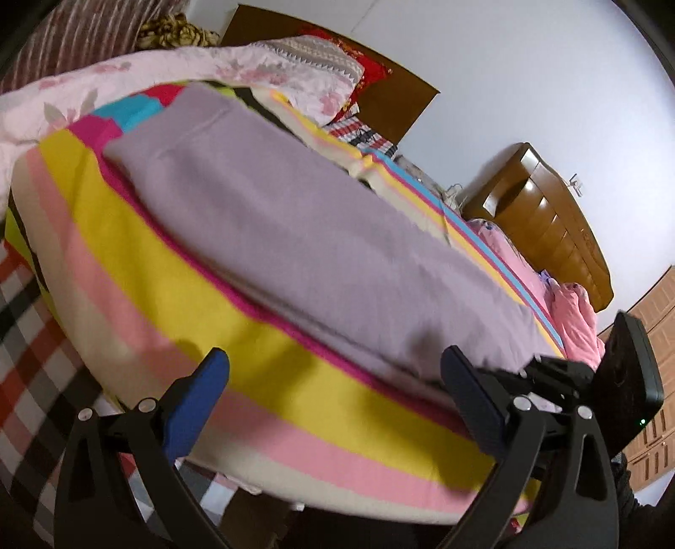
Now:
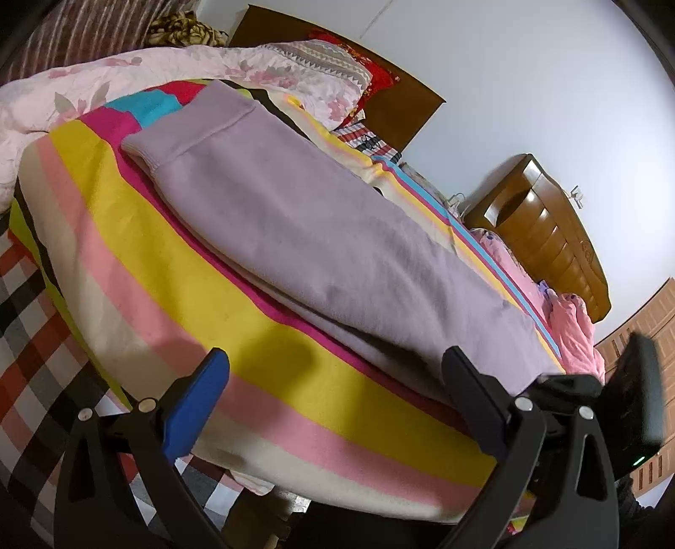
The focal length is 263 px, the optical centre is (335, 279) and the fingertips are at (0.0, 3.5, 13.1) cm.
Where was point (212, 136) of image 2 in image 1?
[190, 138]
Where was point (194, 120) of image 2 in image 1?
[172, 122]
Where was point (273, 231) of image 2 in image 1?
[252, 230]
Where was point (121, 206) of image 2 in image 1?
[103, 211]
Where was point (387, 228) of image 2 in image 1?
[374, 223]
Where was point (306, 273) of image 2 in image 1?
[286, 272]
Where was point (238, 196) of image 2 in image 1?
[216, 196]
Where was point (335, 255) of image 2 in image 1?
[317, 252]
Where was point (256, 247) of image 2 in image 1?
[234, 247]
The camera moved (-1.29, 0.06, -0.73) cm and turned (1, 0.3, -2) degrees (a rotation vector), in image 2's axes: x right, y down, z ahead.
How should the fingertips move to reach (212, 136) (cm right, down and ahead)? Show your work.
Same point in image 1: (190, 138)
Lens distortion: too large to triangulate
Estimated depth ≈ 18.6 cm
Right of the camera ≈ -10.6 cm
Down from the camera ≈ -12.4 cm
Offset = (right, down, depth) - fingertips = (-10.6, -12.4, 18.6) - (0.0, 3.5, 13.1) = (-10.6, -15.9, 5.5) cm
Would the fingertips close on that exact spot? no
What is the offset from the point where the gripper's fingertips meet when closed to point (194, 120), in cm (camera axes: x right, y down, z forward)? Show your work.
Same point in image 1: (172, 122)
Lens distortion: too large to triangulate
Estimated depth ≈ 18.2 cm
Right of the camera ≈ -12.9 cm
Down from the camera ≈ -14.5 cm
Offset = (right, down, depth) - fingertips = (-12.9, -14.5, 18.2) - (0.0, 3.5, 13.1) = (-12.9, -18.0, 5.1) cm
Would the fingertips close on that exact spot? no
